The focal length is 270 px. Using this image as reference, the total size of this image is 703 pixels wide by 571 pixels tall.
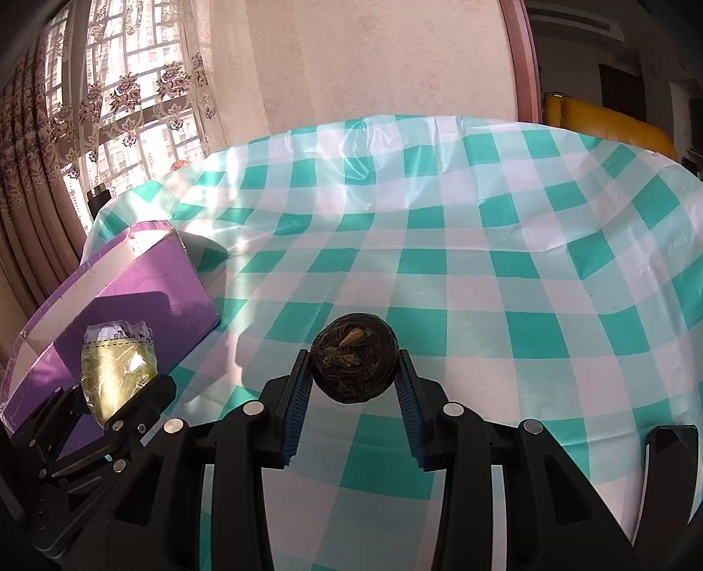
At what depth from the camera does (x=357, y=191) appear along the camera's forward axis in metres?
0.454

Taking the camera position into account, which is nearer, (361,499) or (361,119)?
(361,499)

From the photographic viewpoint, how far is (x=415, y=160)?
1.352ft

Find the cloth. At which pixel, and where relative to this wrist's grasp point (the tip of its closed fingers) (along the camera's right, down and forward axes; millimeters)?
(483, 272), offset (144, -57, 148)

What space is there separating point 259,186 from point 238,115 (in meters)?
0.671

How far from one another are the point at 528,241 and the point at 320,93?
966 millimetres

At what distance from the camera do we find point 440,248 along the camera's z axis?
0.331 metres

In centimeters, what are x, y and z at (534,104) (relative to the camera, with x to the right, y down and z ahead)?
(47.7, -49.6, 46.6)

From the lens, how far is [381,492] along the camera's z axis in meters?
0.130

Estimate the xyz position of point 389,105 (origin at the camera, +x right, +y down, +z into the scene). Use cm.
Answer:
(11.7, -61.7, 74.1)

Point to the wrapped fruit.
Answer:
(117, 374)

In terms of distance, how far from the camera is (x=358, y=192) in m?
0.453

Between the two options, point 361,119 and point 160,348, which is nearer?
point 160,348

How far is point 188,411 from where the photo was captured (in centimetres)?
19.3

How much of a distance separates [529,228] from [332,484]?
364 millimetres

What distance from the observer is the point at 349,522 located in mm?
117

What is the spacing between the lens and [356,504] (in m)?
0.126

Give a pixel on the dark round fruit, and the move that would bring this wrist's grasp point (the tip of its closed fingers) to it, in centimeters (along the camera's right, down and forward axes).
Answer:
[354, 370], offset (-0.1, -0.5, -2.5)

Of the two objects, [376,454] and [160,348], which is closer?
[376,454]

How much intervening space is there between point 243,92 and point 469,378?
1.127 meters
